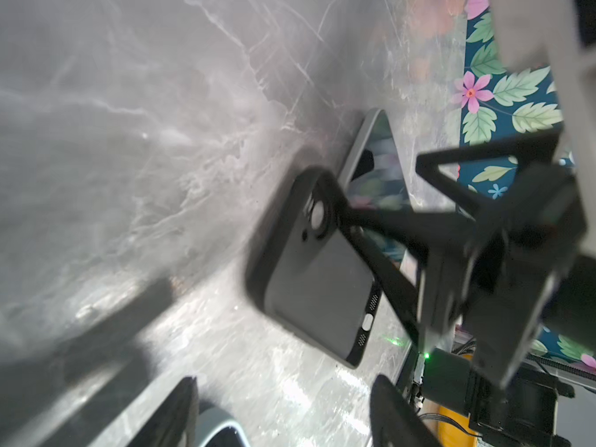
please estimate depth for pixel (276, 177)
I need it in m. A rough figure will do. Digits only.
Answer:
0.14
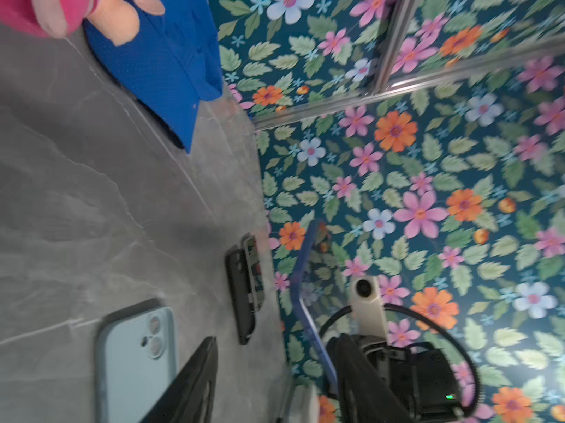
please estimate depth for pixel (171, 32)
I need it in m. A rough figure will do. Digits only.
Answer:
0.26
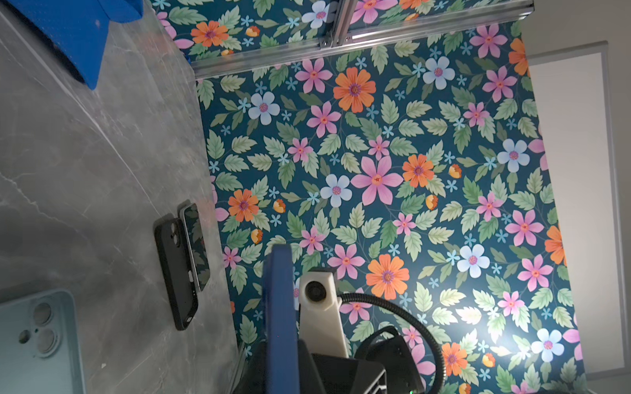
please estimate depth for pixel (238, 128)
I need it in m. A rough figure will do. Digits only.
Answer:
0.73
